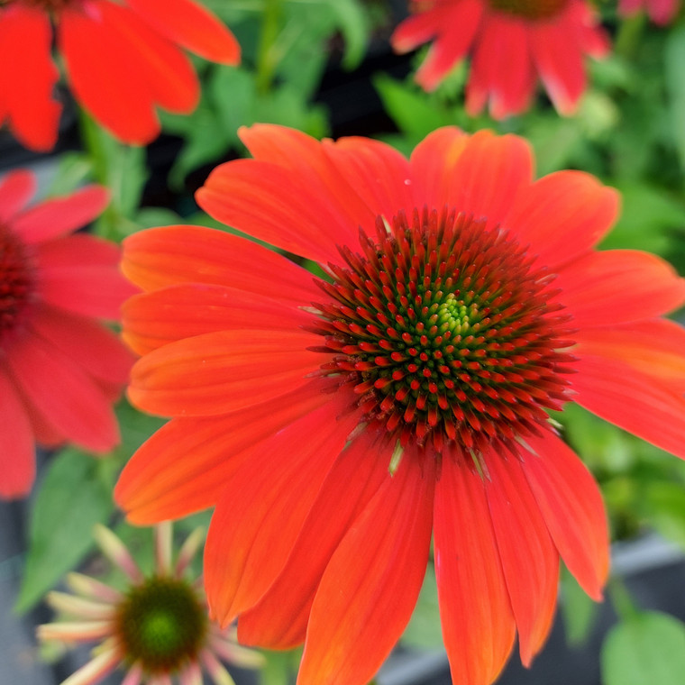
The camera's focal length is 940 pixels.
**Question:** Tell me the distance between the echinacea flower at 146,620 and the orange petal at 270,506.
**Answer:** 6 centimetres

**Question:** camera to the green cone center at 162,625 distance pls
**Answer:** 17 centimetres

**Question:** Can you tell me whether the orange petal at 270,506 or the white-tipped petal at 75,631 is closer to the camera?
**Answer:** The orange petal

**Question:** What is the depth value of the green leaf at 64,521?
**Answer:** 19 centimetres

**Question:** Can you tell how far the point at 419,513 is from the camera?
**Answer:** 14 centimetres

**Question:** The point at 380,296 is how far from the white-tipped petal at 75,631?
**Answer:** 8 centimetres

